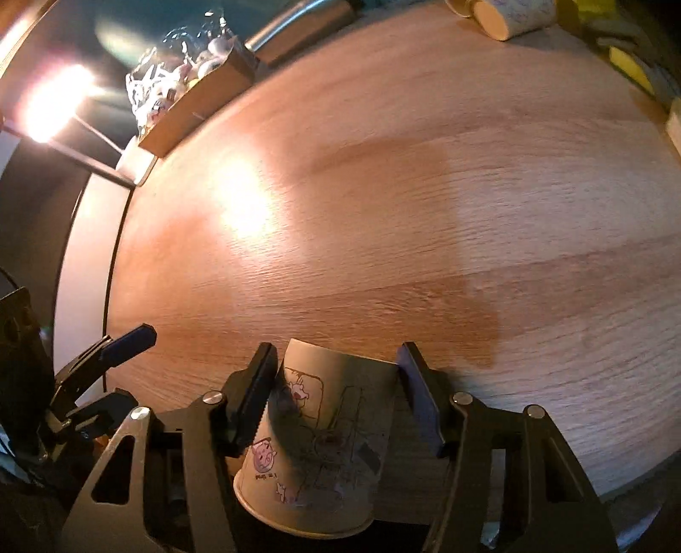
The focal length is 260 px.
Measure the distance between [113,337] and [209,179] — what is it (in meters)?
0.356

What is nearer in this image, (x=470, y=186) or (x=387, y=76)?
(x=470, y=186)

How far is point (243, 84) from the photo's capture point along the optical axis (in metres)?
0.294

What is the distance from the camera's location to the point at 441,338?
0.420ft

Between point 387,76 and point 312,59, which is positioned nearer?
point 387,76

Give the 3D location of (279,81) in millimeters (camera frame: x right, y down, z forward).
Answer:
(-74, -261, 267)

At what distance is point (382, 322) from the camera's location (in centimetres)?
14.5

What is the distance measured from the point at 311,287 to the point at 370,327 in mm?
49

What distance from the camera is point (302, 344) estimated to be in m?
0.110

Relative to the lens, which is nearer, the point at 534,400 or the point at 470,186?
the point at 534,400

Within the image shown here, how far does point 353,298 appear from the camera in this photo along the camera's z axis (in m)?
0.157

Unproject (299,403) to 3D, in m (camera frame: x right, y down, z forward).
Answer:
(-0.015, 0.051, 0.098)

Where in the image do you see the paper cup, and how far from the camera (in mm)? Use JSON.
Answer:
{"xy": [324, 443], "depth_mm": 91}

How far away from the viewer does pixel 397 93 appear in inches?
6.93

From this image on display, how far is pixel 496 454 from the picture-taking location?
0.098m

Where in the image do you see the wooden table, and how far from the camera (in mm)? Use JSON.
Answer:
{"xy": [383, 192], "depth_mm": 163}

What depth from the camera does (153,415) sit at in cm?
6.4

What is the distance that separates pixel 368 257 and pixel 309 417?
3.86 inches

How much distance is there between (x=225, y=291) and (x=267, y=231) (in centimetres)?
6.4
